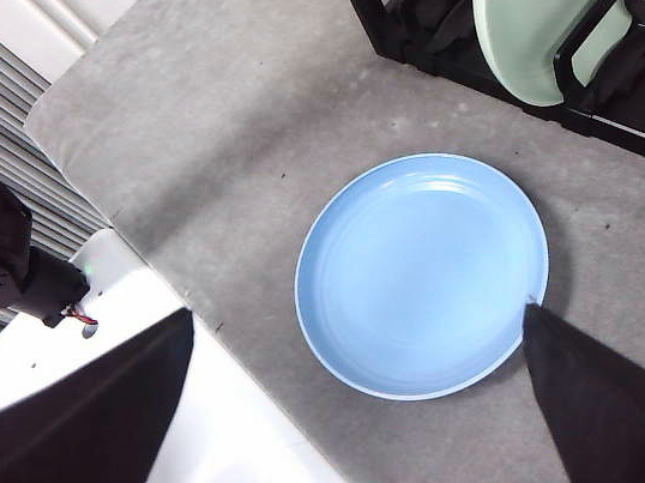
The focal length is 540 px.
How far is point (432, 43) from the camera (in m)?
0.525
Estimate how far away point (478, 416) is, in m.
0.367
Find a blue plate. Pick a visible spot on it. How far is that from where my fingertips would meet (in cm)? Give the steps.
Where the fingertips would meet: at (362, 323), depth: about 12.3 cm
Blue plate: at (422, 267), depth: about 42.9 cm
Forward = object depth - fingertip depth = 42.9 - 12.3 = 30.6 cm
Right of the fingertips: about 5.0 cm
Down from the fingertips: about 2.9 cm
Distance = sqrt(forward^2 + right^2 + down^2) = sqrt(30.6^2 + 5.0^2 + 2.9^2) = 31.1 cm
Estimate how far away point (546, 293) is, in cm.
39.0
